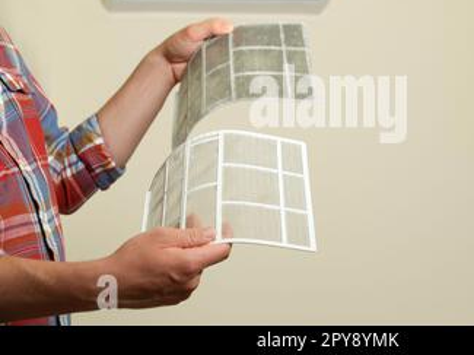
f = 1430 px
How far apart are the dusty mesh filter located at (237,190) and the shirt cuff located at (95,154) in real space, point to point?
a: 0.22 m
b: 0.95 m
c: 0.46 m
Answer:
c
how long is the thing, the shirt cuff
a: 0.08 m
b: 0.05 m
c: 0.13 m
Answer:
c
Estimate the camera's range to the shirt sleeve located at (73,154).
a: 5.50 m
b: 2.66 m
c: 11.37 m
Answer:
b
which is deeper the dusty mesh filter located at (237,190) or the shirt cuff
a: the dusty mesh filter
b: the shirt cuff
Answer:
b
